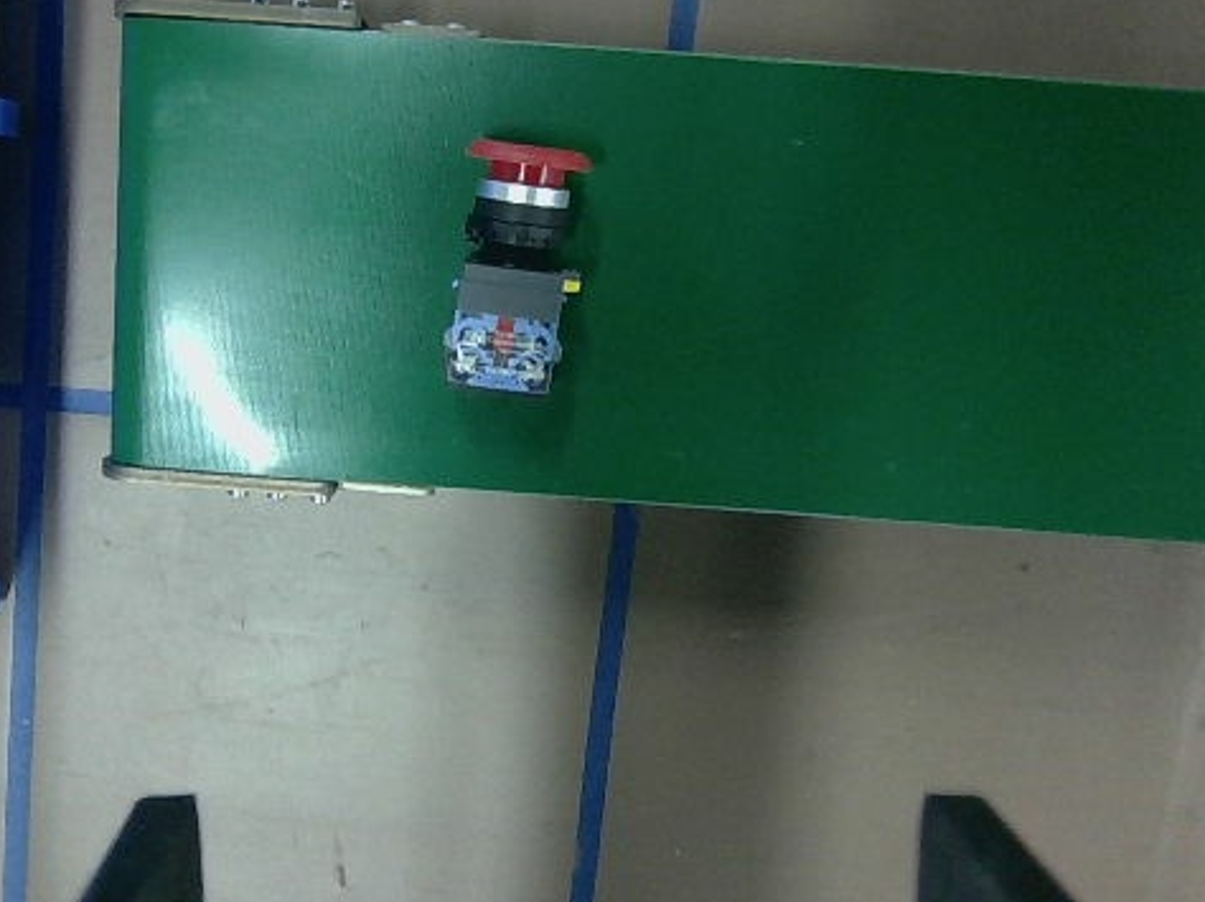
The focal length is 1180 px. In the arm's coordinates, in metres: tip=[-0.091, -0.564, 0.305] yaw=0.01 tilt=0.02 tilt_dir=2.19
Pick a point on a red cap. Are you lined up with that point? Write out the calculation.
Red cap: pixel (514, 163)
Spot straight below the gripper: (532, 499)
Error right in the image ≈ -0.004 m
Error up in the image ≈ 0.111 m
Image right, in the arm's axes = (cos(yaw), sin(yaw)) = (cos(0.01), sin(0.01)) = (1.000, 0.010)
Image up, in the arm's axes = (-sin(yaw), cos(yaw)) = (-0.010, 1.000)
Move = error right × image right + error up × image up = -0.004 × (1.000, 0.010) + 0.111 × (-0.010, 1.000) = (-0.005, 0.111) m
Goal = tip + move = (-0.091, -0.564) + (-0.005, 0.111) = (-0.096, -0.453) m
Length of the move = √((-0.005)² + 0.111²) = 0.111 m
Lined up (within 0.02 m)? 0.111 ≥ 0.02, so no
